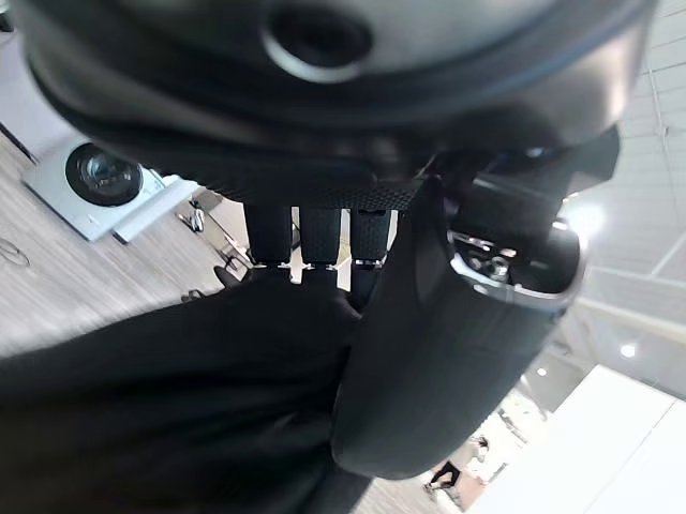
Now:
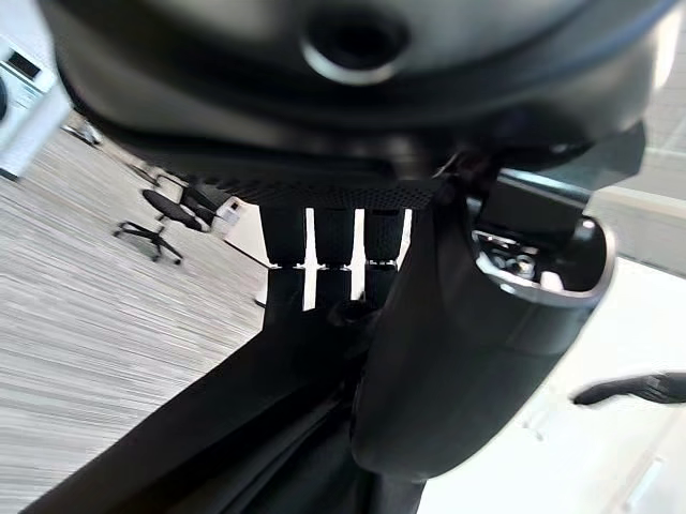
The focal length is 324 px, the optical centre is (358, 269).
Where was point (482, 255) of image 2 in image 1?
moved
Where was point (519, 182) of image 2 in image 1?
moved
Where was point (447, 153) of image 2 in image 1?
on the gripper
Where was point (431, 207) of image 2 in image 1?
on the gripper
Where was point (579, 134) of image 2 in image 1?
on the gripper
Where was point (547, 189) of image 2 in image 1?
moved
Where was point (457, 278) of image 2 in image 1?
on the gripper
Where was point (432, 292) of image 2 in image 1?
on the gripper
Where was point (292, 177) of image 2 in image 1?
on the gripper
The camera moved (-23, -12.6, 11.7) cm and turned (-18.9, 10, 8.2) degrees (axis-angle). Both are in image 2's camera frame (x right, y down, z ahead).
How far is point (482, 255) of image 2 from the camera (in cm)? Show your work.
In image 1: it moved, so can't triangulate
Estimated depth ≈ 6.3 cm
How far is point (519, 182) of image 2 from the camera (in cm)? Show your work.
In image 1: it moved, so can't triangulate
Estimated depth ≈ 6.2 cm
